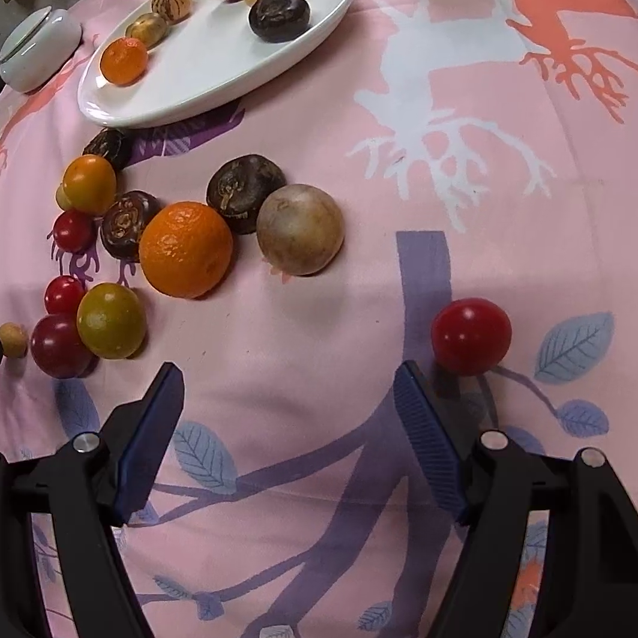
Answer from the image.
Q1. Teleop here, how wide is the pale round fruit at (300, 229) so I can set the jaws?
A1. For the pale round fruit at (300, 229), the width is 1.5 in.

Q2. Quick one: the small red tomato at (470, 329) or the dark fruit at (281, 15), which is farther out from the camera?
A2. Between the small red tomato at (470, 329) and the dark fruit at (281, 15), the one that lies farther from the camera is the dark fruit.

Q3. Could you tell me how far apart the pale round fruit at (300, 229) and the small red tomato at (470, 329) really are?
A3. The distance from the pale round fruit at (300, 229) to the small red tomato at (470, 329) is 3.1 in.

